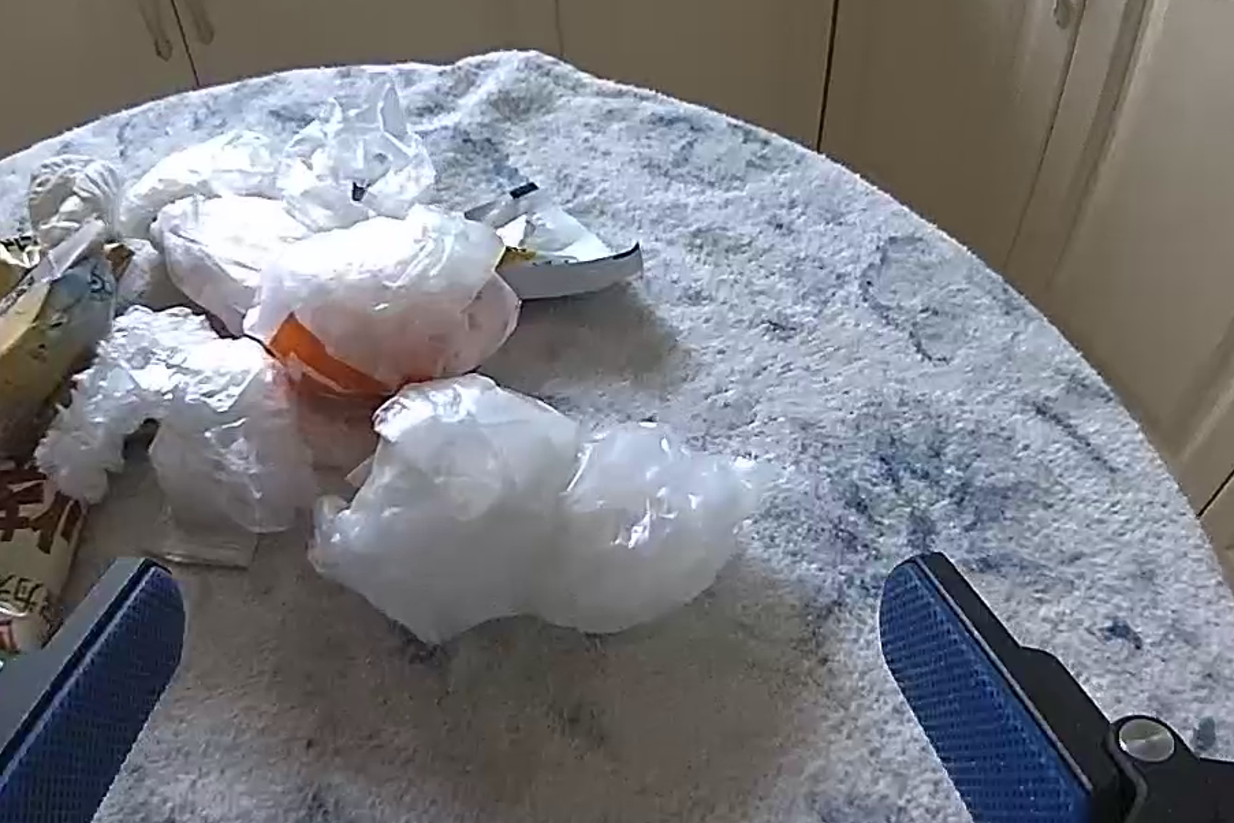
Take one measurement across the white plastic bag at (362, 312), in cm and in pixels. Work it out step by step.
True span ≈ 4.8 cm
Edge pixels: (263, 342), (495, 273)
Apparent span = √((495 - 263)² + (342 - 273)²) = 242 px
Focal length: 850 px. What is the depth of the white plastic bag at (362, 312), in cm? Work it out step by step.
Depth = focal length × true span / apparent span = 850 × 4.8 / 242 = 16.9 cm
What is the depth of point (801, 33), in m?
1.058
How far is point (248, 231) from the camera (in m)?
0.206
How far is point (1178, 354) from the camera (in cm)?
68.4
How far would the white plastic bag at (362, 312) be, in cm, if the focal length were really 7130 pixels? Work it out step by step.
Depth = focal length × true span / apparent span = 7130 × 4.8 / 242 = 141.4 cm
